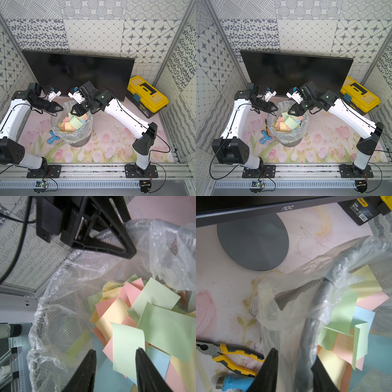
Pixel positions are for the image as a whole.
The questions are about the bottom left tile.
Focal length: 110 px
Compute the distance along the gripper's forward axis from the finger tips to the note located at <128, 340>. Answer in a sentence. The forward distance from the fingertips along the gripper's pointing direction to the note located at <128, 340> is 5 centimetres.
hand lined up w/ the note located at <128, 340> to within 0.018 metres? No.
